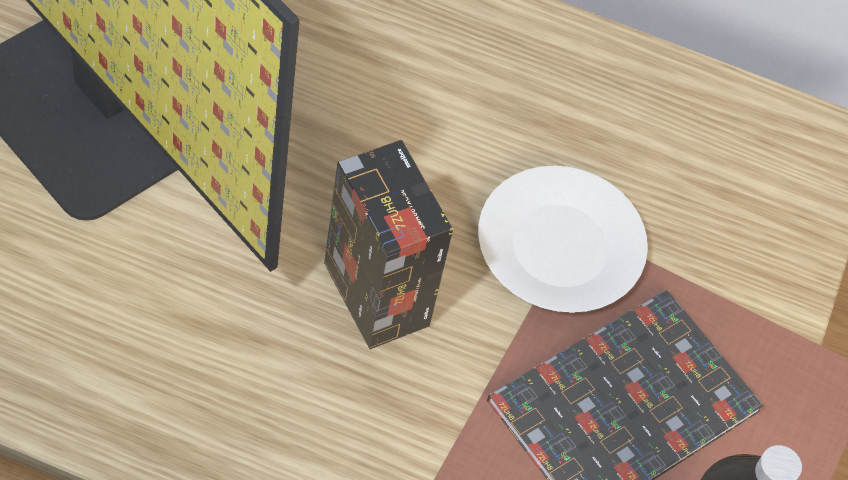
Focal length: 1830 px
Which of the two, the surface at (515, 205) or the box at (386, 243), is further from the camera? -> surface at (515, 205)
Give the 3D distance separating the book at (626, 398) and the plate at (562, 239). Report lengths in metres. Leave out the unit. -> 0.2
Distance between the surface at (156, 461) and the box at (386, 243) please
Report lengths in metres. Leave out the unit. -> 0.3
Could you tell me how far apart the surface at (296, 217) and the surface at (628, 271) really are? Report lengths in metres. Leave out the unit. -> 0.3
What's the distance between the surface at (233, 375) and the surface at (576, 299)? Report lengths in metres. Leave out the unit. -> 0.3
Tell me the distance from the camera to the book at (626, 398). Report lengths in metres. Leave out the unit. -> 1.7
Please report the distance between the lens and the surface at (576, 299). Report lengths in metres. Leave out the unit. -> 1.7
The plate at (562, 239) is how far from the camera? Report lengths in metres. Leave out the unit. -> 1.8
